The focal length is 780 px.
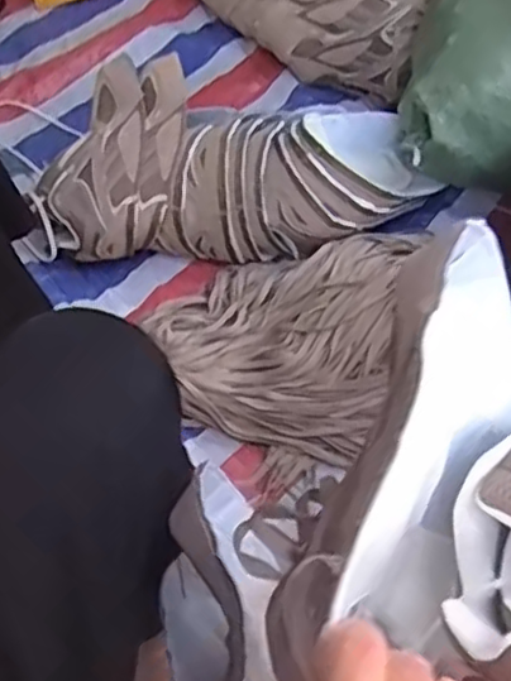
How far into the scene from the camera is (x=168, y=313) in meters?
0.953

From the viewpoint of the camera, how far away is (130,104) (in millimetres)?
981

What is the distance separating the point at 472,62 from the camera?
931mm

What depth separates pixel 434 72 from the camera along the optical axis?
942mm

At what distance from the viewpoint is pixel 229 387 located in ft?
2.967

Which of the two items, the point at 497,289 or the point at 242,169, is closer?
the point at 497,289

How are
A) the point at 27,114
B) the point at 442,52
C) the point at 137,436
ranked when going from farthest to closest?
1. the point at 27,114
2. the point at 442,52
3. the point at 137,436

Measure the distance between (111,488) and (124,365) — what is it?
2.46 inches

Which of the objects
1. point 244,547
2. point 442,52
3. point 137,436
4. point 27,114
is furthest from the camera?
point 27,114

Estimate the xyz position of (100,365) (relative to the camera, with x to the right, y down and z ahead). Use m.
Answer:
(-0.075, 0.012, 0.380)

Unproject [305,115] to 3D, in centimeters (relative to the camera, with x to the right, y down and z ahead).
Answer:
(6.6, -29.8, 103.0)

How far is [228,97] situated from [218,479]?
2.948 feet

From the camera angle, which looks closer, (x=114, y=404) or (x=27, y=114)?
(x=114, y=404)

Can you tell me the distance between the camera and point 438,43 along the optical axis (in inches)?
37.06

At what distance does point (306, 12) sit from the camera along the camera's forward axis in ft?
3.900

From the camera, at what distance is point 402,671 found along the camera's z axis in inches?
10.38

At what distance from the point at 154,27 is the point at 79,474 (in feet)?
3.776

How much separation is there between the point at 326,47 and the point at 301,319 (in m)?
0.496

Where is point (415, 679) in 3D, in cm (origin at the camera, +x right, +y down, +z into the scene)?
(5.5, 11.6, 26.3)

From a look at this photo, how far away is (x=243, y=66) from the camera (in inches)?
51.14

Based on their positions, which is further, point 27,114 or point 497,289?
point 27,114

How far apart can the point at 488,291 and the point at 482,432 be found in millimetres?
75

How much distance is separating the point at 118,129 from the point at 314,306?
331mm
